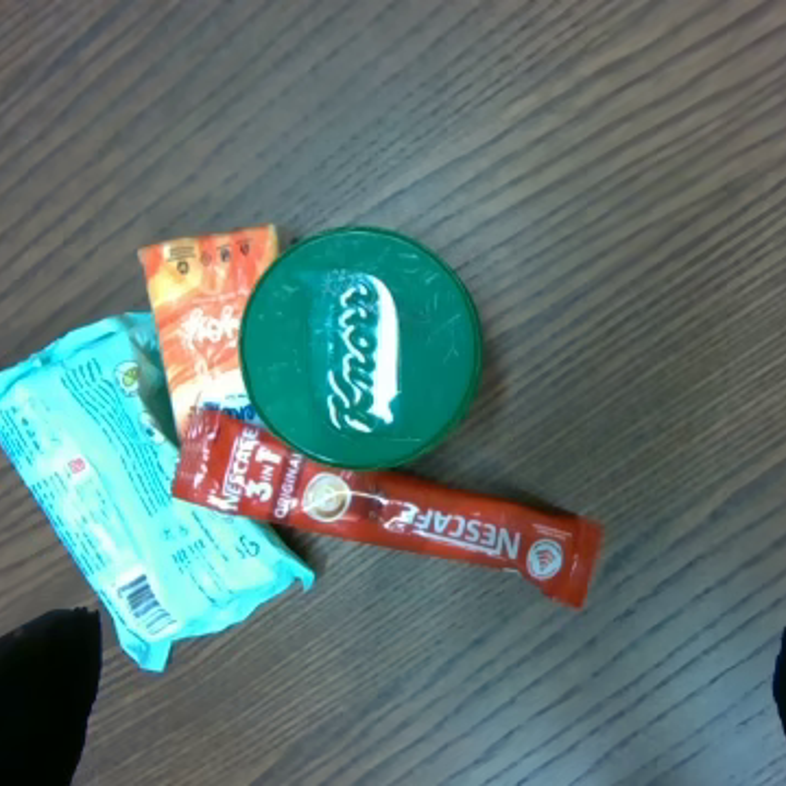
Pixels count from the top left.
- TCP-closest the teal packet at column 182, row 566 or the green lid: the green lid
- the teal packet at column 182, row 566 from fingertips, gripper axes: 96 mm to the left, then 96 mm down, then 137 mm forward
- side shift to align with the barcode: 114 mm to the left
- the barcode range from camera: 263 mm
